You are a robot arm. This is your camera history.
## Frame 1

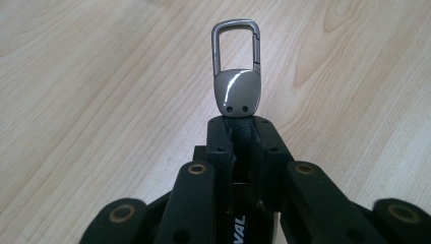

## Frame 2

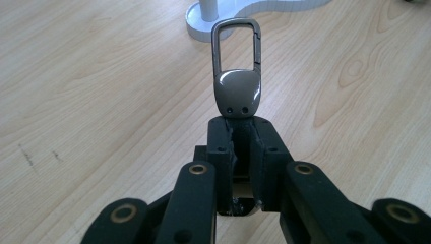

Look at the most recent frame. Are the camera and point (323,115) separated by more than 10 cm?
yes
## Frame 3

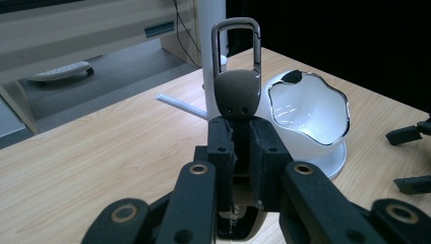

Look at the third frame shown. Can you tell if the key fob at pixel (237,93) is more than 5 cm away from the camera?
yes
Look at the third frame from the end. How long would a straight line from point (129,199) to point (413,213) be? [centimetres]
around 7.5 cm
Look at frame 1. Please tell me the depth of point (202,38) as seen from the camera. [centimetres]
around 18.8 cm
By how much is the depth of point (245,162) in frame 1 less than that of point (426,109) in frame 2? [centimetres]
10.7 cm
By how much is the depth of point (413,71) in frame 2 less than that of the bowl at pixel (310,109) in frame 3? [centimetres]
13.2 cm
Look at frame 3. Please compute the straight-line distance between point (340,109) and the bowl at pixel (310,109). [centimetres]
around 4.9 cm
